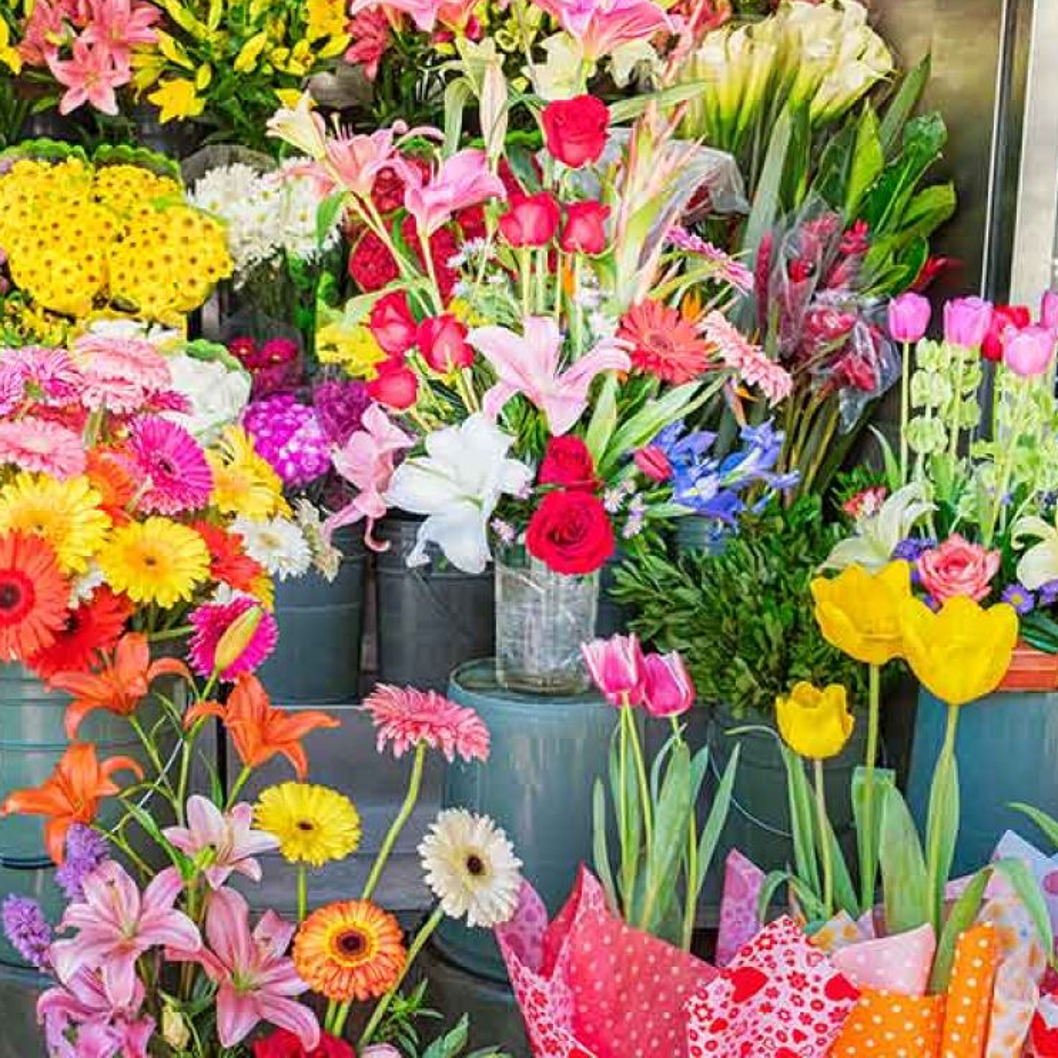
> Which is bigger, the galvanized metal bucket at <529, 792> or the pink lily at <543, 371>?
galvanized metal bucket
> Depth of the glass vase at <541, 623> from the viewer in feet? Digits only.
9
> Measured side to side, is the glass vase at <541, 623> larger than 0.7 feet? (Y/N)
N
